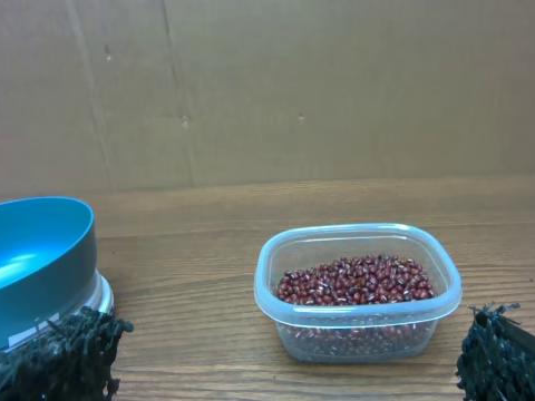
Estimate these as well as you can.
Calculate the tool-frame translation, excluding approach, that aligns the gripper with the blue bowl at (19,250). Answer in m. 0.28 left, 0.13 down
